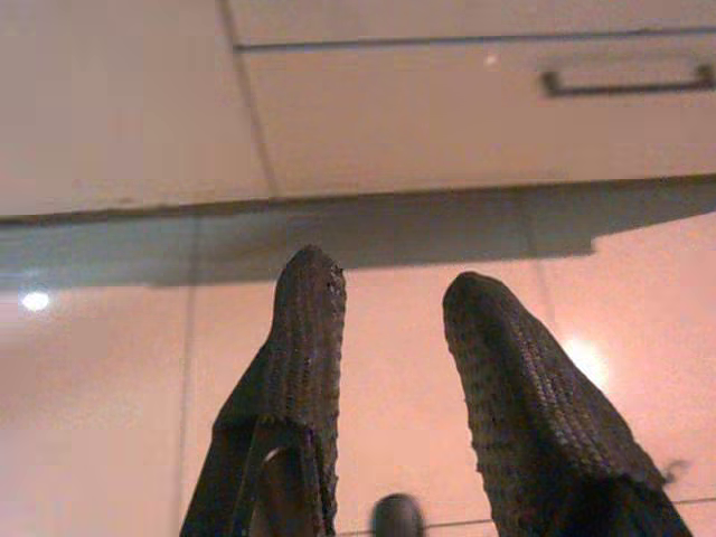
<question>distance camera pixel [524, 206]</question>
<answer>Roughly 31.0 inches.</answer>
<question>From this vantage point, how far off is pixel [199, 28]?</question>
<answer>Roughly 17.0 inches.</answer>
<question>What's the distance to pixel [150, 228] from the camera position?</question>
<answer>Roughly 29.7 inches.</answer>
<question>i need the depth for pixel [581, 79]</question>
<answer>Roughly 20.5 inches.</answer>
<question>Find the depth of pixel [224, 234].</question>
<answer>Roughly 29.2 inches.</answer>
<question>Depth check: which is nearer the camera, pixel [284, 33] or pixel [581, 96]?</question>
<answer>Pixel [284, 33].</answer>
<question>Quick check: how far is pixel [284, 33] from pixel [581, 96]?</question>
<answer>Roughly 14.1 inches.</answer>
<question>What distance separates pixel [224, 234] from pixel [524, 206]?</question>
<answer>Roughly 20.0 inches.</answer>
